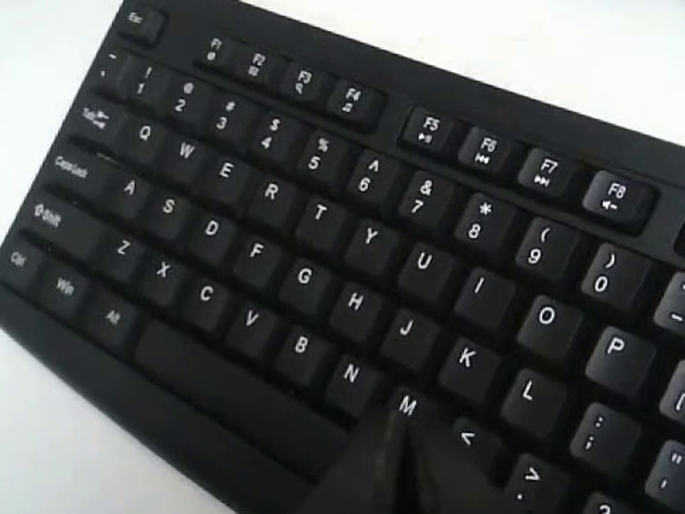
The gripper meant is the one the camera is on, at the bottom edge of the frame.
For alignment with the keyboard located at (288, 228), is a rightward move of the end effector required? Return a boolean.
False
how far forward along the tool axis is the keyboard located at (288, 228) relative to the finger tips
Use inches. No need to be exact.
Approximately 4 in.
